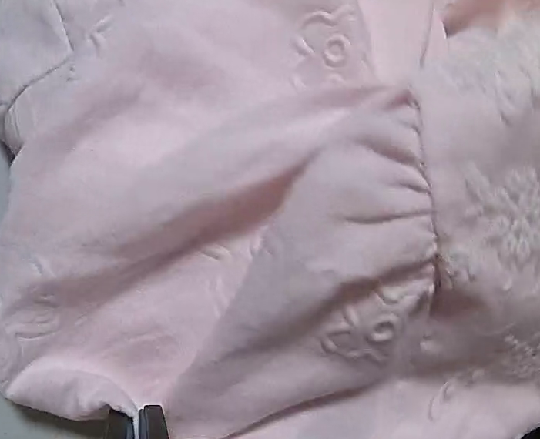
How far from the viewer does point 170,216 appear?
6.28 inches

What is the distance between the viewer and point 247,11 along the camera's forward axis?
0.18 metres

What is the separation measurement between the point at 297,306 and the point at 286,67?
7.7cm

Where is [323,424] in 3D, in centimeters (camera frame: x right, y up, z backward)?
(1.8, -6.1, -16.6)

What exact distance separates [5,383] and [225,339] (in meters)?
0.08

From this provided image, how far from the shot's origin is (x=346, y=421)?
16.8 centimetres

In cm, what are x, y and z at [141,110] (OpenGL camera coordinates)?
(-4.0, 3.5, -17.9)

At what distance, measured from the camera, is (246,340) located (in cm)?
15.5

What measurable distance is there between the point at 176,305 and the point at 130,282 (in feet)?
0.05

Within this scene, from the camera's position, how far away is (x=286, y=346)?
15.8 cm

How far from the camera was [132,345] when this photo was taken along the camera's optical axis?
0.16 metres

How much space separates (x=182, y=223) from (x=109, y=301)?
0.03 meters

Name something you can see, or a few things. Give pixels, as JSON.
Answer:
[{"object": "pink garment", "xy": [213, 139]}]

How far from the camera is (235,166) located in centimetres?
16.2

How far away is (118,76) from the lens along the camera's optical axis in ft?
0.59
